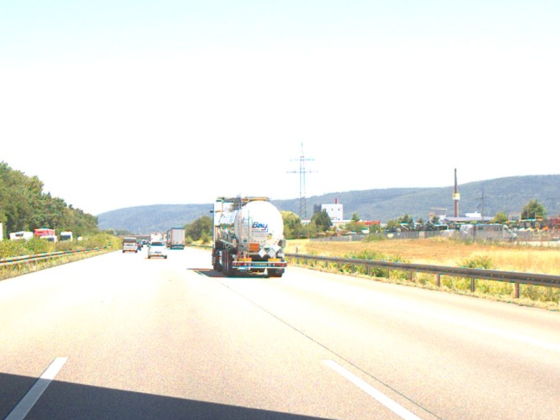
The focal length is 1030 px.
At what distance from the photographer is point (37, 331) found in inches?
653

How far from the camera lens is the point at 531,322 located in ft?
66.5

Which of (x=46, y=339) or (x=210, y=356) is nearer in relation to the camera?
(x=210, y=356)

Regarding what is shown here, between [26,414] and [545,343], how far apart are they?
31.7 feet

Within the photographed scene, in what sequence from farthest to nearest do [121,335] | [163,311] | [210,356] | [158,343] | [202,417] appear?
[163,311] > [121,335] > [158,343] > [210,356] > [202,417]

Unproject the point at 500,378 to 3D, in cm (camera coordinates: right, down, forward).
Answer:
(249, 183, 1196)

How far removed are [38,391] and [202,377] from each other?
2.06m

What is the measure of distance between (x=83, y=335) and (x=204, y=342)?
2.15 meters

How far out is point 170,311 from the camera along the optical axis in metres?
21.8

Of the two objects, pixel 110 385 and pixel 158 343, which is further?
pixel 158 343

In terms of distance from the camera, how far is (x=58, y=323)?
60.0 ft

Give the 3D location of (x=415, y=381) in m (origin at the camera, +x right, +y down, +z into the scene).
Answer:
(1.49, 1.81, 11.53)

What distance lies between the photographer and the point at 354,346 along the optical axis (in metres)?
15.3

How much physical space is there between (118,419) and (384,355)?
6.23m

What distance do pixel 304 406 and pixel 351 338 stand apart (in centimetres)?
704

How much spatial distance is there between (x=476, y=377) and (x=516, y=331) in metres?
6.65

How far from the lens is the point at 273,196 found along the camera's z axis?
45.3m

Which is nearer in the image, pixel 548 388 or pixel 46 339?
pixel 548 388

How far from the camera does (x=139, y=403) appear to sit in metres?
9.60

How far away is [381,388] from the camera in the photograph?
10.9 meters

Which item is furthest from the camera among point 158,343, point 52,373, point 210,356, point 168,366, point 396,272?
point 396,272

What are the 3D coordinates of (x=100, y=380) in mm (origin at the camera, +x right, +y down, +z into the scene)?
(-1950, 1775, 11044)

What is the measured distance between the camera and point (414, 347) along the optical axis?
50.2 ft
